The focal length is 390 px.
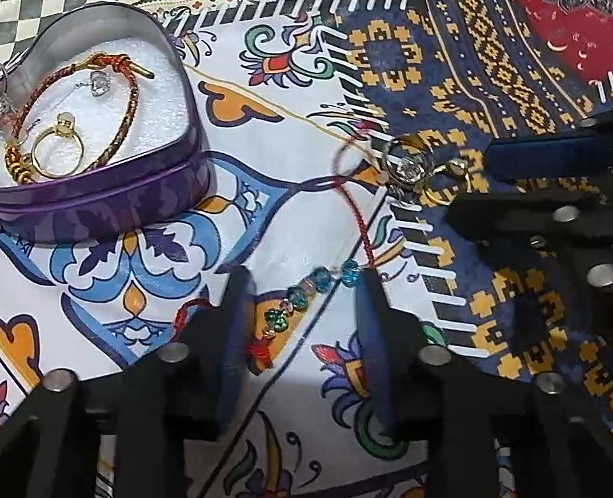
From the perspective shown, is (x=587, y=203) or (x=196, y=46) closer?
(x=587, y=203)

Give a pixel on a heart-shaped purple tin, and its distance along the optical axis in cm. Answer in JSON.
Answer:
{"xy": [94, 198], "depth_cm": 10.6}

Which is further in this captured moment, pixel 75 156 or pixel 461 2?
pixel 461 2

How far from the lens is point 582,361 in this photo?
0.378ft

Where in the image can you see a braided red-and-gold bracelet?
[127, 115]

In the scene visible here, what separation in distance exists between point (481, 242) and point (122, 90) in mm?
144

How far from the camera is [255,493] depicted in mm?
88

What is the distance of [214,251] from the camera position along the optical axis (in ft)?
0.409

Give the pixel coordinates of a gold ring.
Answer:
(57,153)

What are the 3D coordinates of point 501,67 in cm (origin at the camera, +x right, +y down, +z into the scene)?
(11.6, -10.2, 19.1)

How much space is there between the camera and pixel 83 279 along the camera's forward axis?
0.113 m

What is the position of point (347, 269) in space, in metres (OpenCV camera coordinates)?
(0.013, 0.007, 0.129)

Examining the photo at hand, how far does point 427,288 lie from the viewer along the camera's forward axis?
0.419 ft

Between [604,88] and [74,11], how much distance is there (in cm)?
28.2

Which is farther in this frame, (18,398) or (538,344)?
(538,344)

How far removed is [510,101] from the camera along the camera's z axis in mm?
177

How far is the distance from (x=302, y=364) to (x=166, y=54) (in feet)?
0.383

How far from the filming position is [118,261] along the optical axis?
0.388 ft

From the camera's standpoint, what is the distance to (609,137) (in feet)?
0.359

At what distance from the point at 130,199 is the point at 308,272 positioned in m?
0.061
